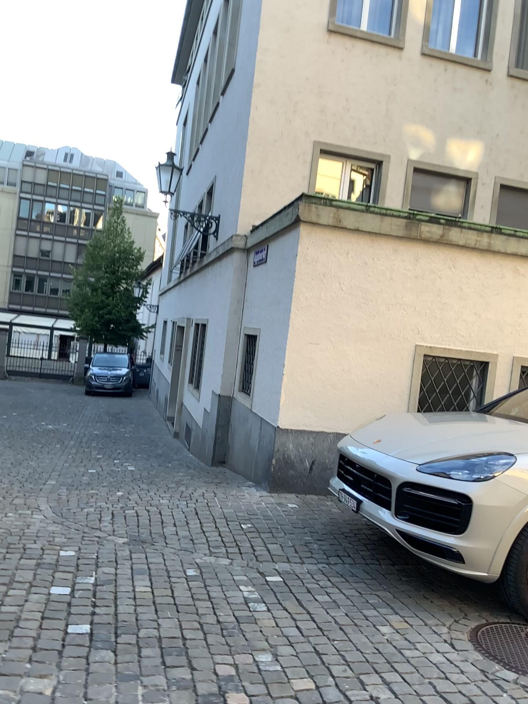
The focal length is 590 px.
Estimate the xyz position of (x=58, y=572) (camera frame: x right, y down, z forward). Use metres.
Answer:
(-1.28, 1.42, 3.66)

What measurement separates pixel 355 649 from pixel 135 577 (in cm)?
146

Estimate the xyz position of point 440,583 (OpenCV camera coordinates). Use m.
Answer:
(1.23, 1.66, 4.06)

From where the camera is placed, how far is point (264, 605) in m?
3.46

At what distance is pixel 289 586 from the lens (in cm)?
381

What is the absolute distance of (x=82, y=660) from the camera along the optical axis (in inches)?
104

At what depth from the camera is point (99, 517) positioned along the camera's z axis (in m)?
4.93

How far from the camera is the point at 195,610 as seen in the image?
331cm

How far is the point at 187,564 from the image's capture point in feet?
13.2

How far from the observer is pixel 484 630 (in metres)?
3.38

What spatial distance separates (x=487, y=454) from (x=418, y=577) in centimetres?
106

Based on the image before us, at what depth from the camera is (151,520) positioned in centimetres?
498

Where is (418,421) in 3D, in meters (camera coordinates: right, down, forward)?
(1.23, 0.61, 4.64)

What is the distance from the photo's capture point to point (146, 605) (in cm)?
331
